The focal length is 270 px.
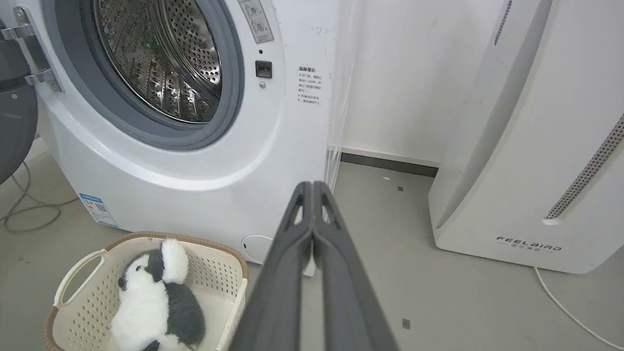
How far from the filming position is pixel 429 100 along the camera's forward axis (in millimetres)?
818

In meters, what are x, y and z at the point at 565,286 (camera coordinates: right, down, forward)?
(0.633, 0.277, 0.650)

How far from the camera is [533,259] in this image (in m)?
0.66

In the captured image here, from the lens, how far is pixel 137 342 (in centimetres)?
41.4

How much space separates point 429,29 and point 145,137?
2.428 feet

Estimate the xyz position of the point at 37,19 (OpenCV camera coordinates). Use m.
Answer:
(-0.444, -0.252, 0.397)

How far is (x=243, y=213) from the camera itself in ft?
1.75

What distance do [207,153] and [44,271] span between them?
568 mm

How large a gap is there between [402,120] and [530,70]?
0.45m

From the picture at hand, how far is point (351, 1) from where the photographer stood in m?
0.37

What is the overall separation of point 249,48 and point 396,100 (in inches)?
23.78

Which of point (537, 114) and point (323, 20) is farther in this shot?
point (537, 114)

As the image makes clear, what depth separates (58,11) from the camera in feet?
1.27

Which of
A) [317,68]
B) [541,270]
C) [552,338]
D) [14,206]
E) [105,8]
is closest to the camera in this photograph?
[317,68]

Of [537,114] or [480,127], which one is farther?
[480,127]

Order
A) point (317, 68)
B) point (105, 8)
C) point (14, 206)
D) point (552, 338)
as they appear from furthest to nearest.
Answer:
point (14, 206) → point (552, 338) → point (105, 8) → point (317, 68)

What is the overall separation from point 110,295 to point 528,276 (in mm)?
969

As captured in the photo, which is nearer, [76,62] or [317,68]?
[317,68]

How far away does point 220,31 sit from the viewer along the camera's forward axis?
34.4cm

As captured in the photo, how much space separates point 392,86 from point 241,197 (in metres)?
0.59

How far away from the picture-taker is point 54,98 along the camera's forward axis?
0.48 meters

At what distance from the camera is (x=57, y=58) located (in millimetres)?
435

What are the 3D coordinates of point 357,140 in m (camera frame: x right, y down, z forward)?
(0.159, -0.122, 0.958)
